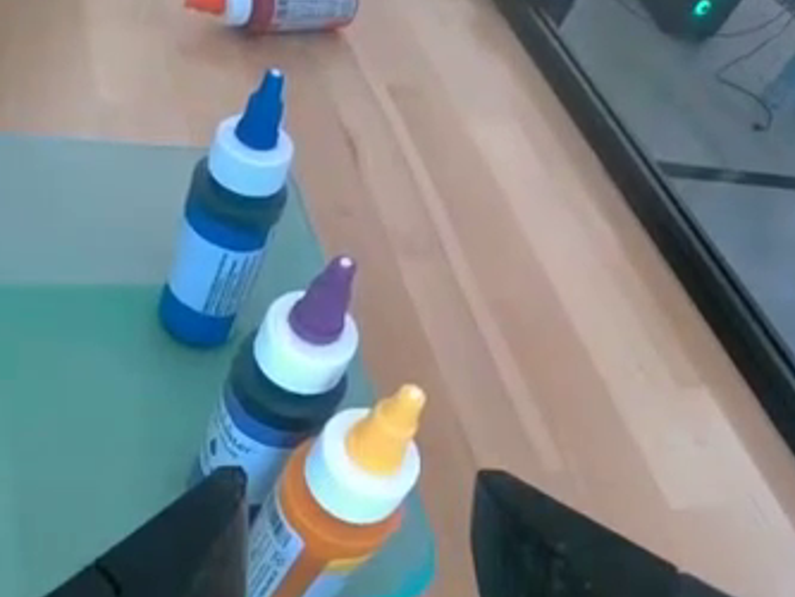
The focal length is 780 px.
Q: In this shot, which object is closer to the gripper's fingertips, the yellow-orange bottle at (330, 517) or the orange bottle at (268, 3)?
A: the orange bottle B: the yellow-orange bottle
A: B
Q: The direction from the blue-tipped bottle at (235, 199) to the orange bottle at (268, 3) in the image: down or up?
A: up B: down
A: A
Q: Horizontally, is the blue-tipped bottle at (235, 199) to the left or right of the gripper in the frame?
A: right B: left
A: B
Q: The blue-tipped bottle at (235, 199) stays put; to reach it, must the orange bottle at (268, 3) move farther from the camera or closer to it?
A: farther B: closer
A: B
